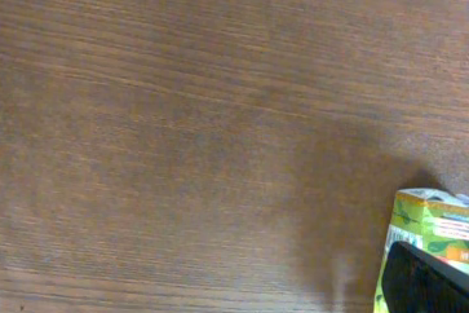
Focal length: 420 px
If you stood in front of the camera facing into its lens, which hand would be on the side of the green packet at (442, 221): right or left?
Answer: left
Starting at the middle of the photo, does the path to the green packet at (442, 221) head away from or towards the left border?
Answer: away from
